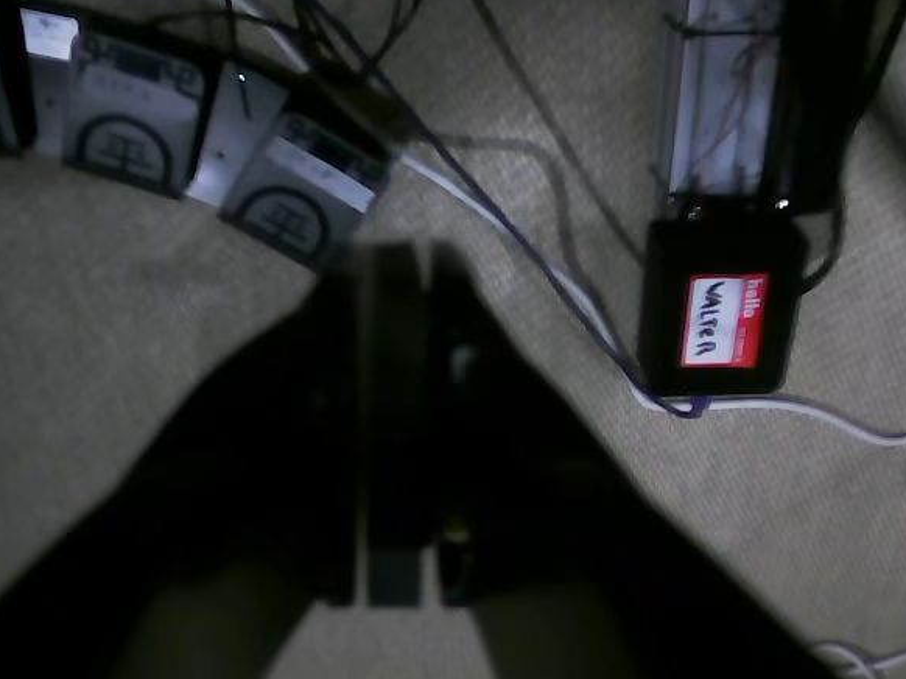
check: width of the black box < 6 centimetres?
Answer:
no
